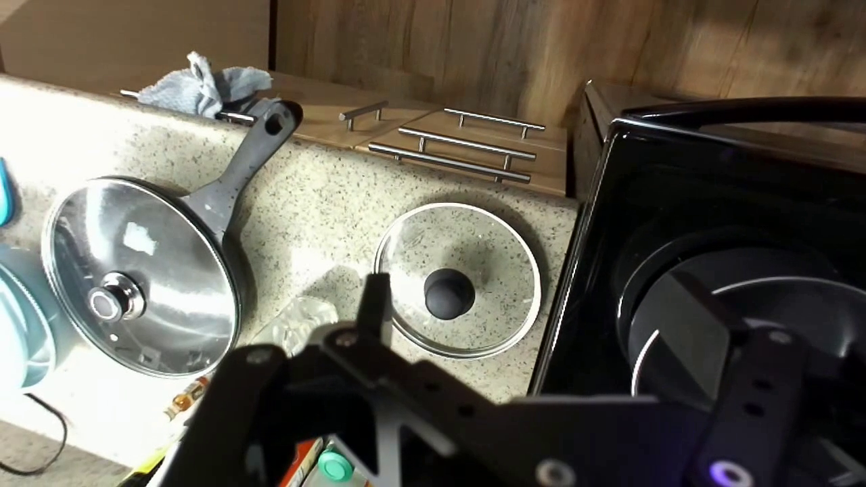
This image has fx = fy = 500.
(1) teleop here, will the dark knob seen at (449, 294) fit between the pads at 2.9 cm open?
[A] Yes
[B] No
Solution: [B]
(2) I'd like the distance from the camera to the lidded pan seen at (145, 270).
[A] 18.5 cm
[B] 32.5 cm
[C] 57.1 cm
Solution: [C]
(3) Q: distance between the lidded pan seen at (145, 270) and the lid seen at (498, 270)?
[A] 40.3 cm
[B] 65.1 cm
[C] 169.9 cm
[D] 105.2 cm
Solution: [A]
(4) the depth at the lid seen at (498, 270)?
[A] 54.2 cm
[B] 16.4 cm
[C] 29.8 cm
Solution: [A]
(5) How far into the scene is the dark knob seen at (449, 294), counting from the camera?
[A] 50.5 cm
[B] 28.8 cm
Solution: [A]
